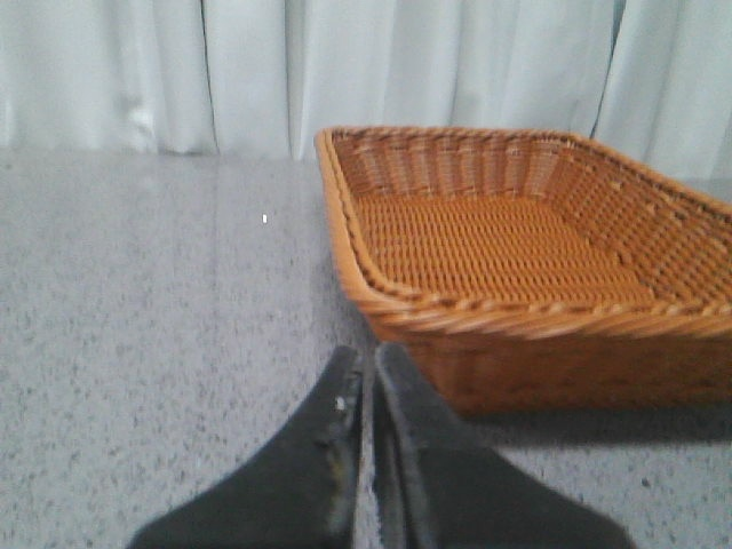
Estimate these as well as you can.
**Give an estimate of the distance between the surface at (x=146, y=329) and the surface at (x=90, y=32).
A: 412mm
B: 687mm**
A

**Tell me the distance from the viewpoint to the surface at (x=490, y=302).
A: 201mm
B: 128mm**
A

**Kindly provide the distance between the surface at (x=555, y=262) and the surface at (x=490, y=302).
A: 286mm
B: 101mm
C: 143mm
D: 202mm**
D

**quick check: the surface at (x=662, y=164) or the surface at (x=679, y=325) closer to cam?
A: the surface at (x=679, y=325)
B: the surface at (x=662, y=164)**
A

**Camera-to-surface at (x=625, y=183) range?
A: 251mm
B: 707mm
C: 422mm
D: 150mm**
C

**Which one is closer up, the surface at (x=555, y=262) or the surface at (x=146, y=329)?
A: the surface at (x=146, y=329)
B: the surface at (x=555, y=262)**
A

**So is the surface at (x=90, y=32) further from the camera than 1300mm, would you say?
A: Yes
B: No**
B

